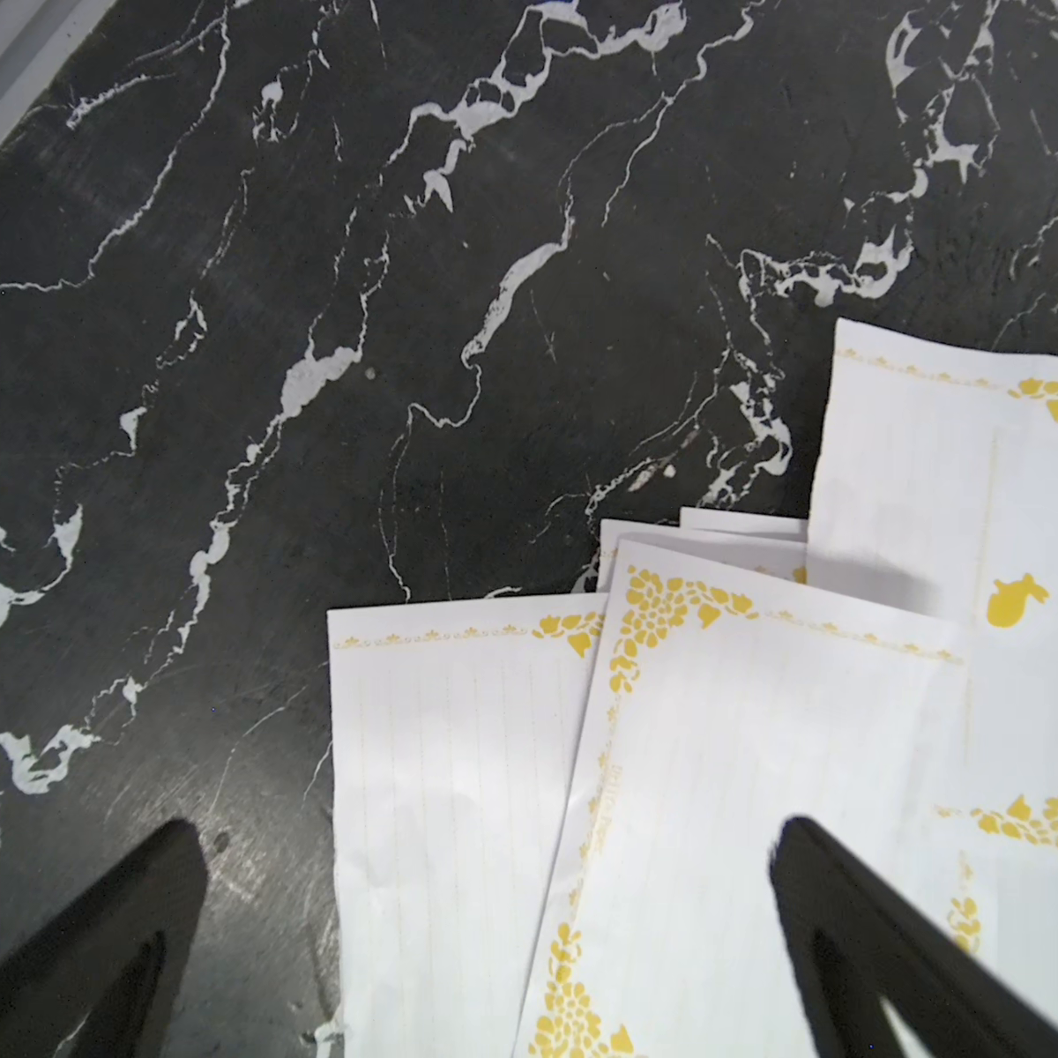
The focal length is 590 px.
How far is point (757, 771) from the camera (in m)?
0.176
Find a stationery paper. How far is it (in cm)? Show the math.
Location: (458, 681)
Opposite edges: (334, 831), (560, 825)
Size in the image = sqrt((560 - 334)^2 + (831 - 825)^2) = 226 px
Actual size ≈ 6.5 cm
Depth = focal length * actual size / size in the image = 590 * 6.5 / 226 = 17.0 cm
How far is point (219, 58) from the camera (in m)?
0.181
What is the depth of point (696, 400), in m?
0.191
